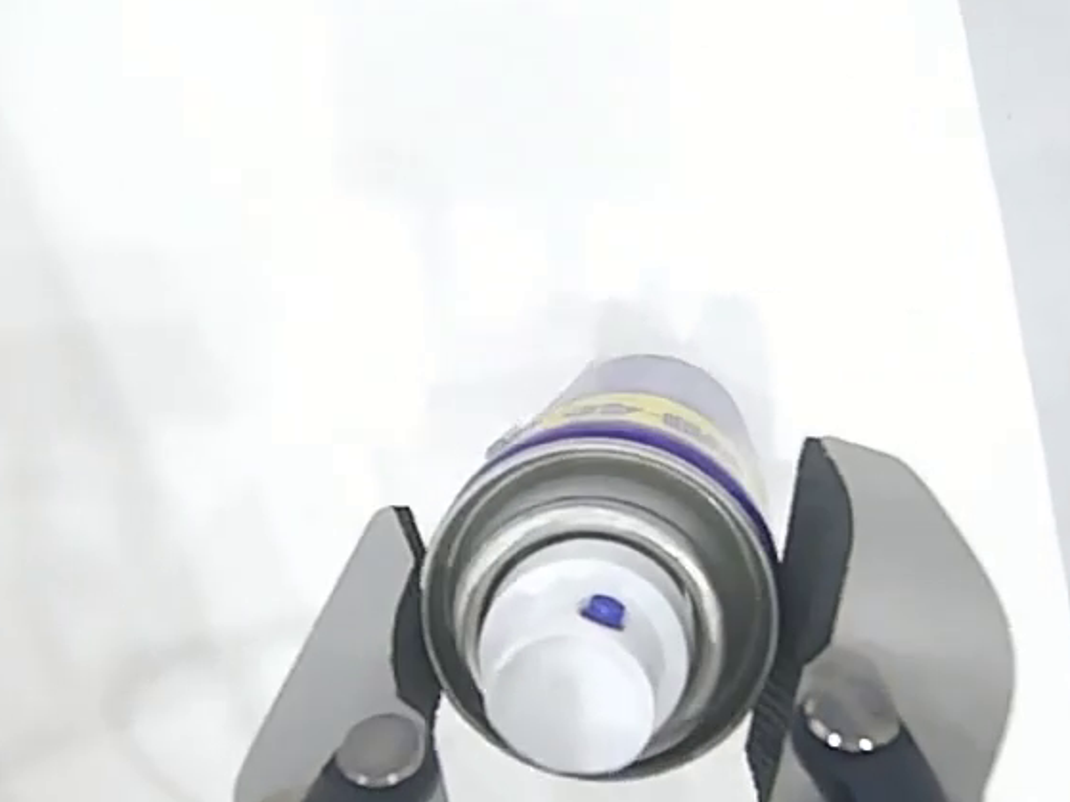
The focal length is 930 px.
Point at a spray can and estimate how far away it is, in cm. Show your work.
Pixel: (598, 577)
Edge pixels: (423, 565), (772, 565)
Size in the image = 772 - 423 = 349 px
Physical size ≈ 3.7 cm
Depth = focal length * physical size / size in the image = 930 * 3.7 / 349 = 9.9 cm
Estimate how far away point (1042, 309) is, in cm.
74.2
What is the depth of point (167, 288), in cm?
20.8
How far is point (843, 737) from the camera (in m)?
0.08
